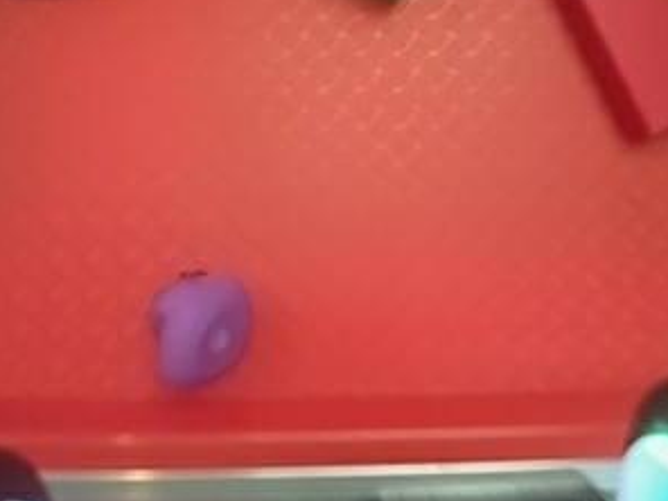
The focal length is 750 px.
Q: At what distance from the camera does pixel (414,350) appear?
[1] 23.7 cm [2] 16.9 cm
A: [1]
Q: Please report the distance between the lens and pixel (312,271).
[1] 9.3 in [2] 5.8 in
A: [1]
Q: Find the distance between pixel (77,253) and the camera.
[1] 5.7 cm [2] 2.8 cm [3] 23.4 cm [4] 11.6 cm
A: [3]
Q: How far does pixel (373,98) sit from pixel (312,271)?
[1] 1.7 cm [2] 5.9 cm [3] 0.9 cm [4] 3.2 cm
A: [2]
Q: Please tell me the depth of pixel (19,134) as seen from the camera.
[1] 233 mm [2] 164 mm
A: [1]
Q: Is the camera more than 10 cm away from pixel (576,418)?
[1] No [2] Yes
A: [2]
